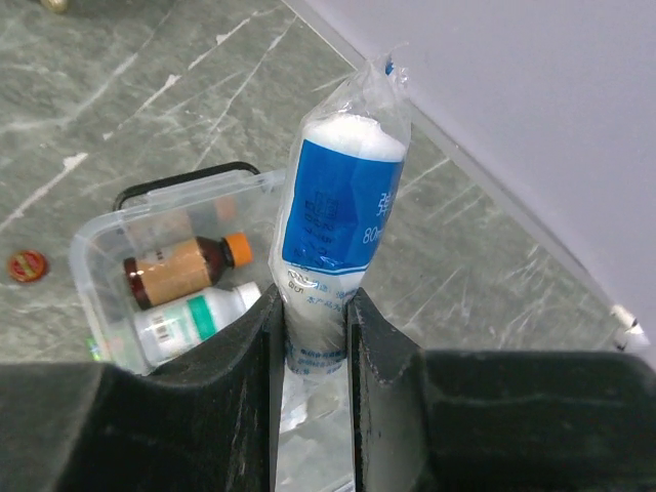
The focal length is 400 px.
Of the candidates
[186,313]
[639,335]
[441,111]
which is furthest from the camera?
[639,335]

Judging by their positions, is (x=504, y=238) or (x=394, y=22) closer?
(x=394, y=22)

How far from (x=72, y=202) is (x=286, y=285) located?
311mm

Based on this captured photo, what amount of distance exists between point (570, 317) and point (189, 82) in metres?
0.52

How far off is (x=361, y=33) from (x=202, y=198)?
0.31 meters

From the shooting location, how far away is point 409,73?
46.9 centimetres

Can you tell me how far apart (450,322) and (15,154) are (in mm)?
445

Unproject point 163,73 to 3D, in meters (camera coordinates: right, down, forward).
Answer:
(-0.170, -0.167, 0.393)

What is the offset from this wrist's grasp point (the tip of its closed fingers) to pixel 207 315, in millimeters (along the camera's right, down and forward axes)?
(-99, 41, 172)

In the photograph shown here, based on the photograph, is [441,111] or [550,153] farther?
[441,111]

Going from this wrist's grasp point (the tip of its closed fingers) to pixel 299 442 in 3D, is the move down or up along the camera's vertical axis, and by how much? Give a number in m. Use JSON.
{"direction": "down", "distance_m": 0.167}

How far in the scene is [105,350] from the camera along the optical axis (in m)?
0.23

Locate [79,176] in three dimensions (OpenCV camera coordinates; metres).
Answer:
(-0.226, -0.058, 0.351)

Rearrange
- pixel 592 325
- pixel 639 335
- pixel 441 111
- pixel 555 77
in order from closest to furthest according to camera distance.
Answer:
1. pixel 555 77
2. pixel 441 111
3. pixel 592 325
4. pixel 639 335

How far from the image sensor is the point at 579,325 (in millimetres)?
512

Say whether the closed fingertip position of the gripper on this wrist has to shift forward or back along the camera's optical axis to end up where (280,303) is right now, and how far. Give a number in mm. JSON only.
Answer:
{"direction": "back", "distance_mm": 27}

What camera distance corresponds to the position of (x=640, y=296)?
20.28 inches

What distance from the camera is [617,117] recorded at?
0.36 m

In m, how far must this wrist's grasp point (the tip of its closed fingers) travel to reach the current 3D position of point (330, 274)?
0.03

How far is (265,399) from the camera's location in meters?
0.10

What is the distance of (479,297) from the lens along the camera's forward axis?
46.7 cm

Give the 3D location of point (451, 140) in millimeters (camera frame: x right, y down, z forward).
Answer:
(145, -128, 502)

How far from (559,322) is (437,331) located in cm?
17.9

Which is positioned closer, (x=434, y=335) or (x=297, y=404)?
(x=297, y=404)

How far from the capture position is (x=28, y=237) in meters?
0.33

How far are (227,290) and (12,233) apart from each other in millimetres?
179

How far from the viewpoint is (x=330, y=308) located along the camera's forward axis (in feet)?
0.41
